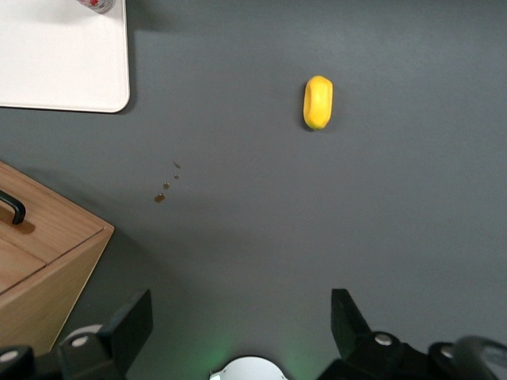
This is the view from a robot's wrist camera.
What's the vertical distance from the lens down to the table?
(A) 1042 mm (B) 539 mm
B
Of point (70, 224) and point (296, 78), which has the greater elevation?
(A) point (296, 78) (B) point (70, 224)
B
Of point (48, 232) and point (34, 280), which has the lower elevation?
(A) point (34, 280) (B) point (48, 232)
B
